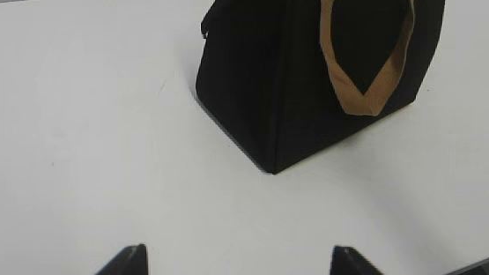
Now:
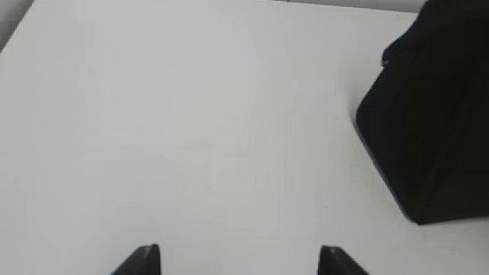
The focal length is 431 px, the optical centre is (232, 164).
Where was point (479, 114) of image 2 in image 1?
[293, 64]
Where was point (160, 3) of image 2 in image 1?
out of view
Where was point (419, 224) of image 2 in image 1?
[274, 173]
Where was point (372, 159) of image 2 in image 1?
[221, 128]
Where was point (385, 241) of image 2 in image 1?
[250, 199]
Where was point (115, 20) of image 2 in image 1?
out of view
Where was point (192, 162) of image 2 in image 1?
[40, 181]
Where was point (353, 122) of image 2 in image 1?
[196, 98]
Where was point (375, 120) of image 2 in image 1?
[213, 90]
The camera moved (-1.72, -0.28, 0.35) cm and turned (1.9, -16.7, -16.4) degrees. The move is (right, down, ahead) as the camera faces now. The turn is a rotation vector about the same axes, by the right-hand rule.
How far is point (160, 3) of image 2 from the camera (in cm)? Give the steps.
Same point in image 1: out of view, so can't triangulate
Depth by eye ≈ 72.9 cm
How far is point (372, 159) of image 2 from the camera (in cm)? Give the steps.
Same point in image 1: (221, 128)
Lens distortion: small
Without the rotation = (221, 128) rotated by (-1.9, 16.7, 16.4) degrees = (357, 158)
Disparity in x = 357 − 372 = -15 px
Pixels from centre = 357 − 232 = 125 px
Depth = (focal length × move right − pixels from centre × move ahead) ÷ disparity = (431 × (-1.72) − 125 × 0.35) ÷ (-15) = (-741.32 − 43.75) ÷ (-15) = -785.07 ÷ (-15) = 52.3 cm
